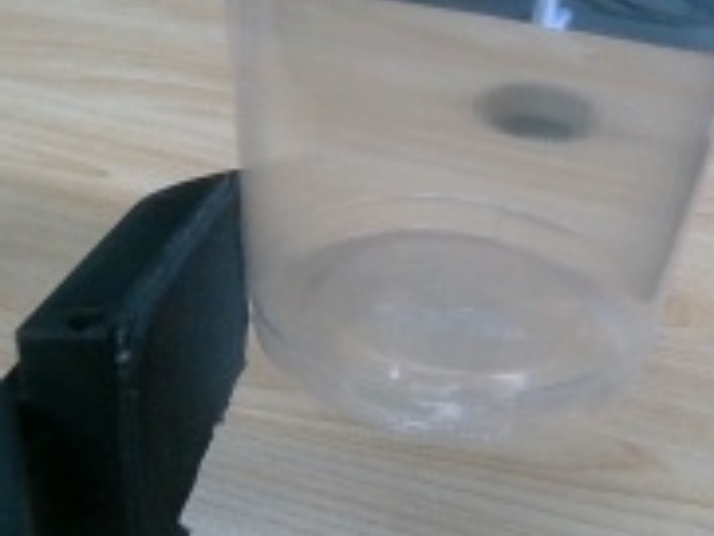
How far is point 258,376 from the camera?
0.795ft

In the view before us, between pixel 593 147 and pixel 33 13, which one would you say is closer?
pixel 593 147

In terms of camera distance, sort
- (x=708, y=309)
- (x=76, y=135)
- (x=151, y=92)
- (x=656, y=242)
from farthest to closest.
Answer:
(x=151, y=92) > (x=76, y=135) > (x=708, y=309) > (x=656, y=242)

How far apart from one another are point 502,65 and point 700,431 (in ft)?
0.619

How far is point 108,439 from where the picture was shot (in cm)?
7.3

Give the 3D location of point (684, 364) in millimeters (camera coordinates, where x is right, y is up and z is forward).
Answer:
(95, -28, 244)

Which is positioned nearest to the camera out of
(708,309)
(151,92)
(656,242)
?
(656,242)

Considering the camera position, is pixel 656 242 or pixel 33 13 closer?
pixel 656 242

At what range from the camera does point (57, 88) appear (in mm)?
365

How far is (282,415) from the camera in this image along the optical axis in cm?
23.2

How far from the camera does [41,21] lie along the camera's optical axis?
1.366 feet

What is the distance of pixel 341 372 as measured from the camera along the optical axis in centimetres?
9.0

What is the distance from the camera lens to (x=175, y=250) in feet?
0.275

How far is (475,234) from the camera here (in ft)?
0.252

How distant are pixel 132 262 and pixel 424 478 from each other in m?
0.149

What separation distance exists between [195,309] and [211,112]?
0.907 feet

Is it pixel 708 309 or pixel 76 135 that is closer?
pixel 708 309

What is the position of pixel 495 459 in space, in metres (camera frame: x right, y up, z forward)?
(0.036, -0.049, 0.221)

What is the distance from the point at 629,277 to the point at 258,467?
0.469 ft

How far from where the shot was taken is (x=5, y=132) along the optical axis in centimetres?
34.0

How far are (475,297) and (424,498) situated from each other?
14.3 cm

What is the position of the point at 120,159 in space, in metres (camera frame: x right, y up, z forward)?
(-0.087, 0.041, 0.324)

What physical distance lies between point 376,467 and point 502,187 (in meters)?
0.157
